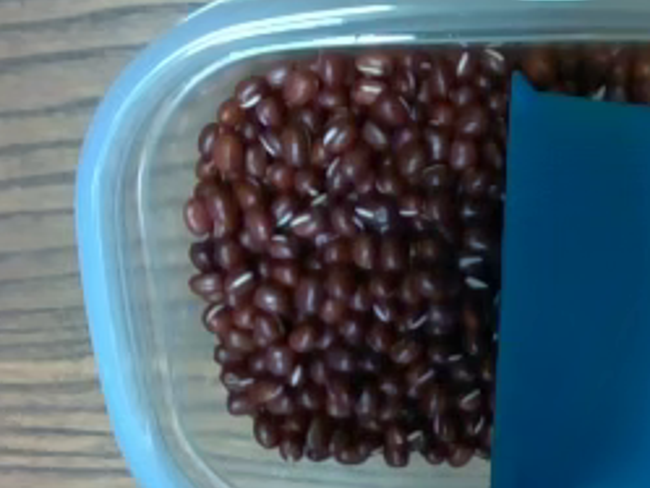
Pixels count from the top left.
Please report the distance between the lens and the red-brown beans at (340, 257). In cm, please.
17.8 cm
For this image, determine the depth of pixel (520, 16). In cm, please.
14.5 cm
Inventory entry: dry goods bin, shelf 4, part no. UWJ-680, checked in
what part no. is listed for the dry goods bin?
The dry goods bin is listed as part no. UWJ-680.
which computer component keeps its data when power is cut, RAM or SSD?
SSD
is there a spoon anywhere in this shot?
No, no spoon visible
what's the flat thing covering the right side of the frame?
A blue flat panel
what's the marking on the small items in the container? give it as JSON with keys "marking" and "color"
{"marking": "short streak", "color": "white"}
